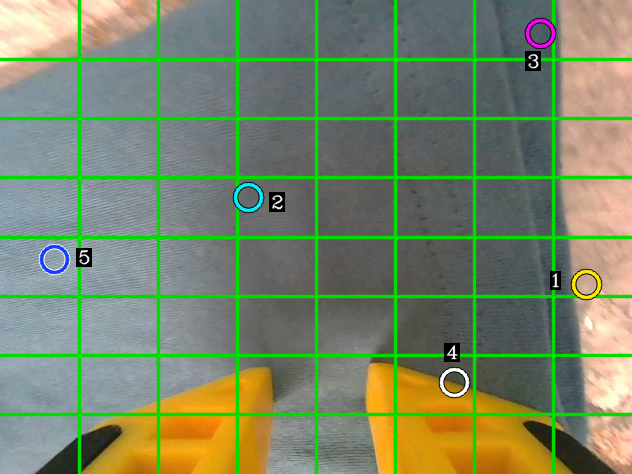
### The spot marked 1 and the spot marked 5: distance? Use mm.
129

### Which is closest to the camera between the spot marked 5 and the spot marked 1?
spot marked 1

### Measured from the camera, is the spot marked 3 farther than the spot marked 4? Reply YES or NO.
NO

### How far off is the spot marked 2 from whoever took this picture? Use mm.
85

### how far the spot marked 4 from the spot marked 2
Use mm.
62

